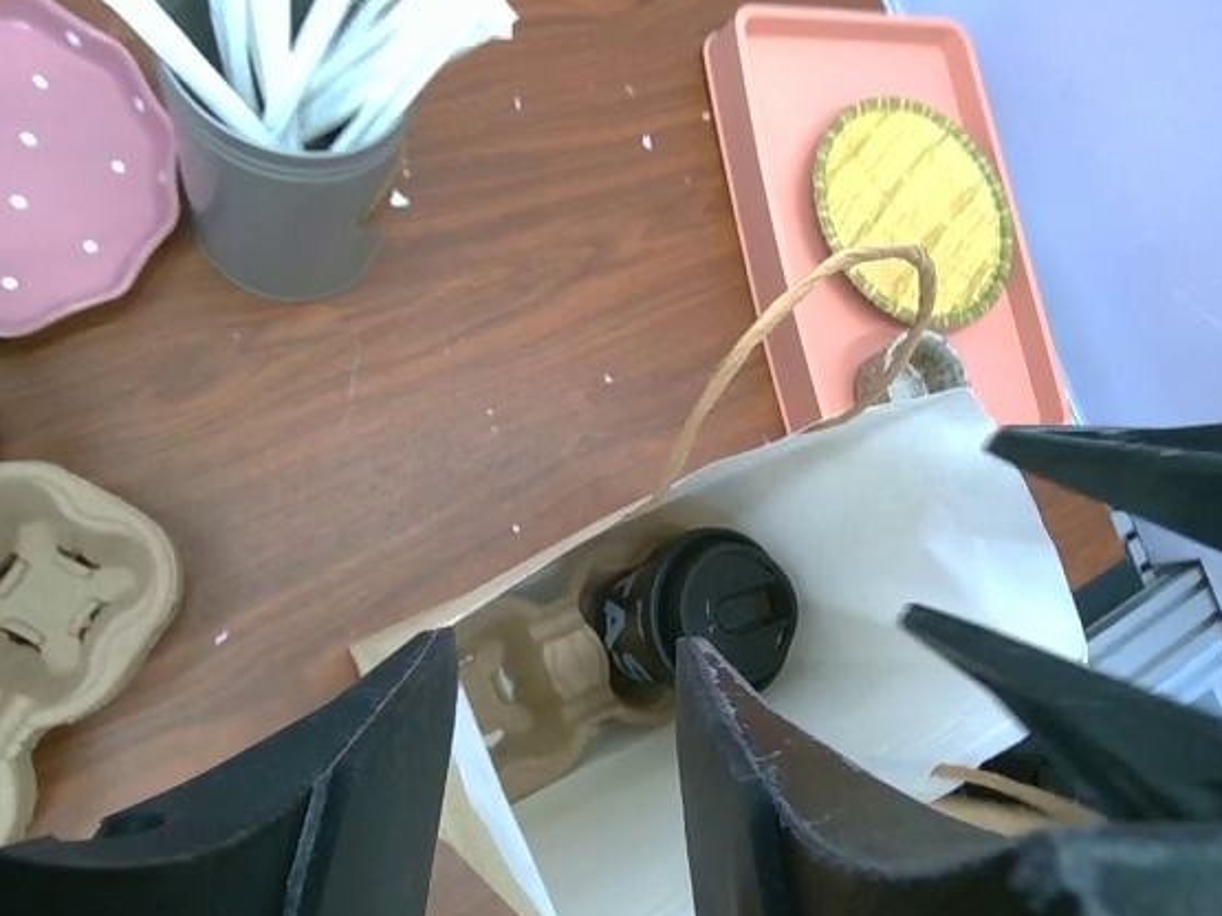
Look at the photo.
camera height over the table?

50.2 centimetres

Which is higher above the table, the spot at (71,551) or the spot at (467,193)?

the spot at (71,551)

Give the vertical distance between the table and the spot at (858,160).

3.2 centimetres

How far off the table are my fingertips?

35.8 centimetres

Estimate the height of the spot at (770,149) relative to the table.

1.7 centimetres

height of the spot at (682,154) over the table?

0.0 centimetres

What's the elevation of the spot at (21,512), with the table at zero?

4.8 centimetres

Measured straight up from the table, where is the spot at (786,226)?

2.1 centimetres

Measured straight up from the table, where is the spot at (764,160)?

3.7 centimetres

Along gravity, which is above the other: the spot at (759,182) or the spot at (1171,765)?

the spot at (1171,765)

